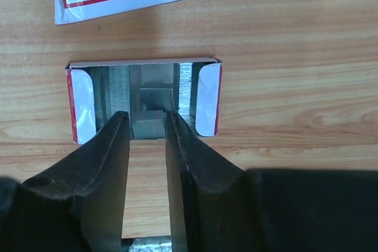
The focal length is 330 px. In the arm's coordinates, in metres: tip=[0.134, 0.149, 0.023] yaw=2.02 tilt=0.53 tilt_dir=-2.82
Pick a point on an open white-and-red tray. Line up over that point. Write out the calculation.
Open white-and-red tray: pixel (208, 102)
Spot straight below the gripper: (133, 112)
Error right in the picture ~ 0.035 m
Error up in the picture ~ 0.006 m
Picture right, in the arm's axes = (cos(yaw), sin(yaw)) = (cos(2.02), sin(2.02)) = (-0.434, 0.901)
Picture up, in the arm's axes = (-sin(yaw), cos(yaw)) = (-0.901, -0.434)
Move = error right * picture right + error up * picture up = 0.035 * (-0.434, 0.901) + 0.006 * (-0.901, -0.434) = (-0.021, 0.029) m
New position = tip + move = (0.134, 0.149) + (-0.021, 0.029) = (0.113, 0.178) m
Length of the move = sqrt((-0.021)**2 + 0.029**2) = 0.036 m
Lined up to begin with (within 0.02 m)? 0.036 >= 0.02, so no
